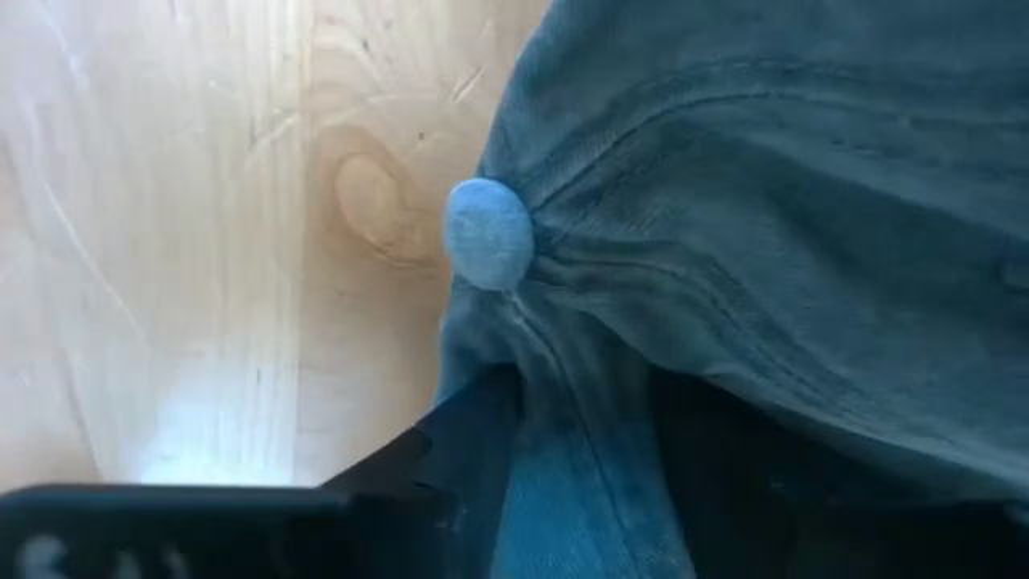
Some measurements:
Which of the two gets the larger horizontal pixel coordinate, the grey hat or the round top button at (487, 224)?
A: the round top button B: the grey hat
B
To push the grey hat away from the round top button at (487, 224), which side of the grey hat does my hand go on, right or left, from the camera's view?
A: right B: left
B
